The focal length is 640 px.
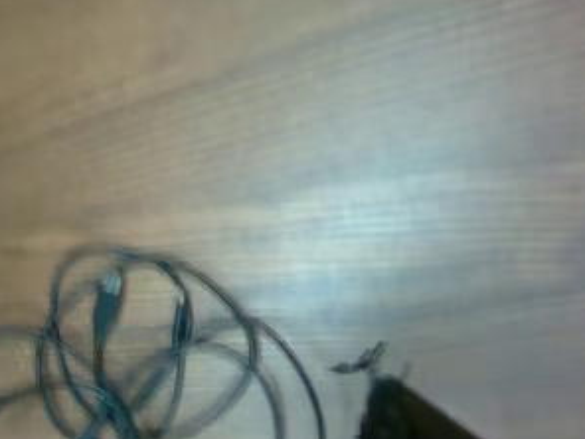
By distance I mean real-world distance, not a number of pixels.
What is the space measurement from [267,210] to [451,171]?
11.9 cm

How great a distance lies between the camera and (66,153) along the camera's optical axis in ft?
1.510

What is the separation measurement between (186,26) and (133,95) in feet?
0.211

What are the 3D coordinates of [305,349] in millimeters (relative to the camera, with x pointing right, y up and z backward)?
(6, -83, -431)

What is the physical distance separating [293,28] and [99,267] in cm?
21.9

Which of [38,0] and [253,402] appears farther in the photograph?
[38,0]

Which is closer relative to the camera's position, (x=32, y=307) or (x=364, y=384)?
(x=364, y=384)

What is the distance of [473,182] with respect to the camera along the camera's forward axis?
42.9 cm

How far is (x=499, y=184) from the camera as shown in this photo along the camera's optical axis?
0.427m

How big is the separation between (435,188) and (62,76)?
281 mm

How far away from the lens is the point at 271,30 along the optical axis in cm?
45.2

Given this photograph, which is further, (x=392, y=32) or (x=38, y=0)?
(x=38, y=0)

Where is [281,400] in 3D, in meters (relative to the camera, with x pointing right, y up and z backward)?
(-0.009, -0.116, -0.429)

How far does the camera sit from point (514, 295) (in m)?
0.421

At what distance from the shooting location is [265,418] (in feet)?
1.409

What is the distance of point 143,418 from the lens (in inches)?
17.22

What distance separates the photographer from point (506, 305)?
0.421 m

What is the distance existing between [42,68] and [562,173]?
0.367m

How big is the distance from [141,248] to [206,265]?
4.9 centimetres

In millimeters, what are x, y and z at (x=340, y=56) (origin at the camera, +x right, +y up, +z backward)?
(32, 111, -445)

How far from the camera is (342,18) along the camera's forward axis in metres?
0.447
